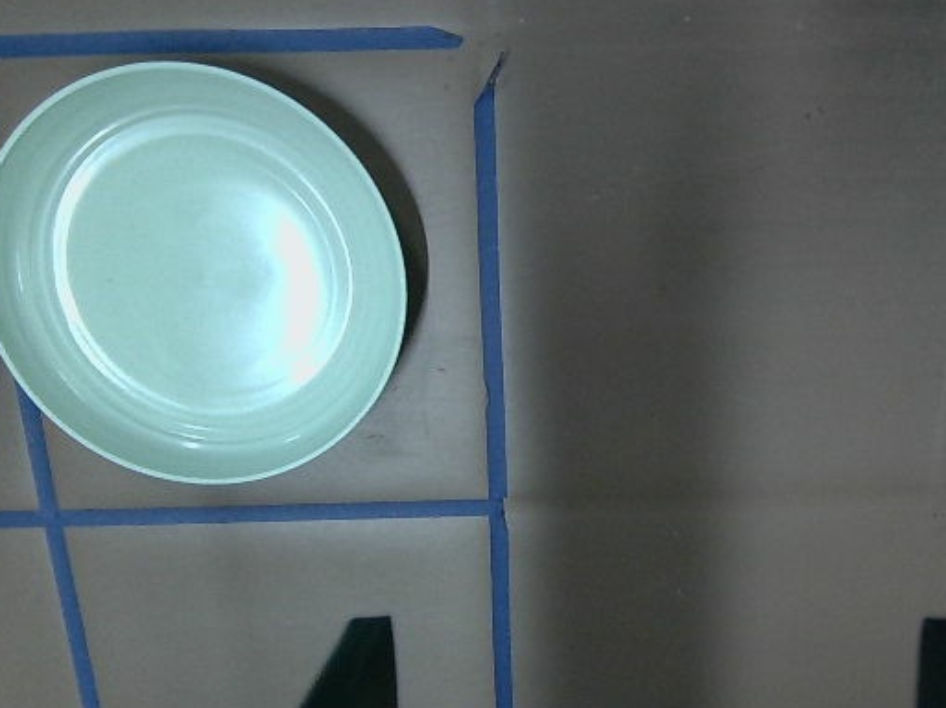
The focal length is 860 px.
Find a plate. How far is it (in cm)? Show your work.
Location: (190, 286)
Edges: (189, 65), (189, 482)
Apparent size = 482 - 65 = 417 px
True size ~ 20.1 cm
Distance = focal length * true size / apparent size = 860 * 20.1 / 417 = 41.5 cm
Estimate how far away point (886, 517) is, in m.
0.472
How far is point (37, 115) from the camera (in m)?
0.378
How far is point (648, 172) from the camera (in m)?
0.419
